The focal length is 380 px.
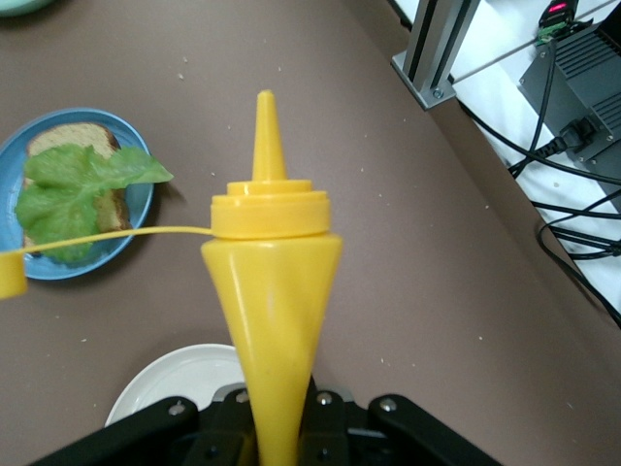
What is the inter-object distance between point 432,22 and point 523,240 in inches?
9.11

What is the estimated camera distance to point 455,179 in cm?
41.1

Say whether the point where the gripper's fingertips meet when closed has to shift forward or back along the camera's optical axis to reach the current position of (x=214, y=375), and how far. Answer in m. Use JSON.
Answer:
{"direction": "forward", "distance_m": 0.198}

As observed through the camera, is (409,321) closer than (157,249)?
Yes

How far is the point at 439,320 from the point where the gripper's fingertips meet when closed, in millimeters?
249

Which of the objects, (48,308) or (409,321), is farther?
(48,308)

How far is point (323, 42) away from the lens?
477mm

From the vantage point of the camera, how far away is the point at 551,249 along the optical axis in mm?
380

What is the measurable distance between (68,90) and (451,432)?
0.582 m

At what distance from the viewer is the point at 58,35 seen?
1.697 feet

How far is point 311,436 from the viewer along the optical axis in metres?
0.093

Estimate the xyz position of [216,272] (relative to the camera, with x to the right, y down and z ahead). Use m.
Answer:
(-0.029, 0.011, 0.114)

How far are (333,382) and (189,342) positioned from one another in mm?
151

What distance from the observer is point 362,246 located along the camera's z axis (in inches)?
15.70

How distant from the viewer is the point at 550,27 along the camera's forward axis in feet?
1.447

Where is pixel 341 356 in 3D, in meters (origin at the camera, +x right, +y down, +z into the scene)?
(0.028, 0.120, 0.369)

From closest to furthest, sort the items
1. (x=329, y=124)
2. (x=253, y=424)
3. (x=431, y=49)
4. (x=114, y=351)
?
(x=253, y=424) → (x=431, y=49) → (x=114, y=351) → (x=329, y=124)

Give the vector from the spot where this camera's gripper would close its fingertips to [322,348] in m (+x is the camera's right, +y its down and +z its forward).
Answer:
(0.021, 0.053, 0.209)

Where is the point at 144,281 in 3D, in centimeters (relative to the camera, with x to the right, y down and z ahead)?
(-18.4, 5.1, 40.7)

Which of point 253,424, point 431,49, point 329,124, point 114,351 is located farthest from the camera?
point 329,124

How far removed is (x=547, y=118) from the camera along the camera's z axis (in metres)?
0.415

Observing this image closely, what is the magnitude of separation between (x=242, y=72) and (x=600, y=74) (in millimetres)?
394

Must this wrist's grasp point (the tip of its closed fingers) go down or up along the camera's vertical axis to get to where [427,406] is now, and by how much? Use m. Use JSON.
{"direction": "down", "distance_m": 0.101}

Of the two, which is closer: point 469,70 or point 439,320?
point 439,320

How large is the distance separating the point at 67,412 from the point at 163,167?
268 mm

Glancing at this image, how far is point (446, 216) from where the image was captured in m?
0.400

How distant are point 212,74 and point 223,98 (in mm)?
41
